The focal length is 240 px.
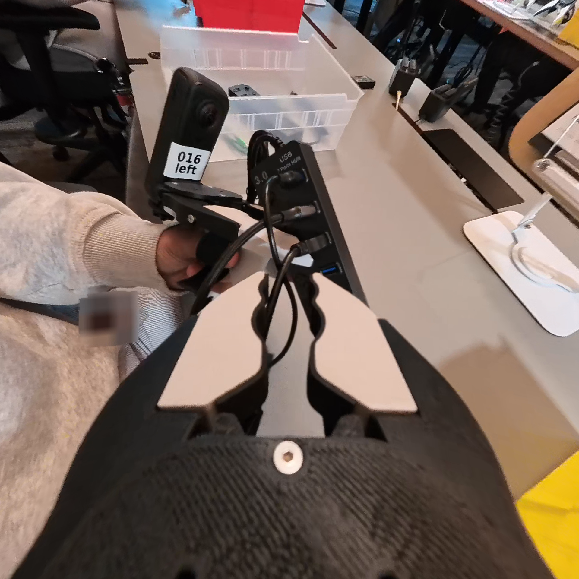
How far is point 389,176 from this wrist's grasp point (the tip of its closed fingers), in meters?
0.443

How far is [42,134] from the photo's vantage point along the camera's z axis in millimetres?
1195

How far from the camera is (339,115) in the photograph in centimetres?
41.9

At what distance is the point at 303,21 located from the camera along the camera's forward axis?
0.812 m

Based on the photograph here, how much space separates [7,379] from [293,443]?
0.267 meters

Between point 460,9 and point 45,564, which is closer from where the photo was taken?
point 45,564

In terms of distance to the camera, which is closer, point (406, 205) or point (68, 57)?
point (406, 205)

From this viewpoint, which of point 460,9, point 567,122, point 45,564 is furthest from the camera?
point 460,9

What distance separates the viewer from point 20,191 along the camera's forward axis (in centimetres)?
24.0

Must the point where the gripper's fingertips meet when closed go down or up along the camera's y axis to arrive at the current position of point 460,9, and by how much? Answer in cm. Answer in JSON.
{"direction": "up", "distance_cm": 174.7}

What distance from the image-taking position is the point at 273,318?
12.12 inches

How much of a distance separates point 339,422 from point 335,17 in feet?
4.306

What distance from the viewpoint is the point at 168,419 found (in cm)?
6.1

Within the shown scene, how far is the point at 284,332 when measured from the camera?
30.2cm

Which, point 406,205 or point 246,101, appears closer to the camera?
point 246,101

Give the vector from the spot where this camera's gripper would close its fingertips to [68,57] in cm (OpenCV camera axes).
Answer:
(-65.6, -68.5, 57.7)

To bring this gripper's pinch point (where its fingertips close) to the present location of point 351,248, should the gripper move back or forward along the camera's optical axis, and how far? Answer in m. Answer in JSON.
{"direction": "forward", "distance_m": 0.234}

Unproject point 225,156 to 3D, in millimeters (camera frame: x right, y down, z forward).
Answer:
(-111, -228, 417)

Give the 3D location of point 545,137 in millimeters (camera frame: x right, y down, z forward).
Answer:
(323, -191, 306)

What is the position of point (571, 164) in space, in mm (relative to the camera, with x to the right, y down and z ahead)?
(339, -151, 292)

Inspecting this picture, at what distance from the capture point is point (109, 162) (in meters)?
1.297

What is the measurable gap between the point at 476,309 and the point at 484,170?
14.91 inches

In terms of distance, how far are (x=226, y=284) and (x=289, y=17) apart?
0.893 metres

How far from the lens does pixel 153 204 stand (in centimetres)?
24.2

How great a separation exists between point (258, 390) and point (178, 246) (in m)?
0.184

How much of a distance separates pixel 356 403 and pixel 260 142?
201mm

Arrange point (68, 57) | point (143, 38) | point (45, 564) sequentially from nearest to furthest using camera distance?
point (45, 564) → point (143, 38) → point (68, 57)
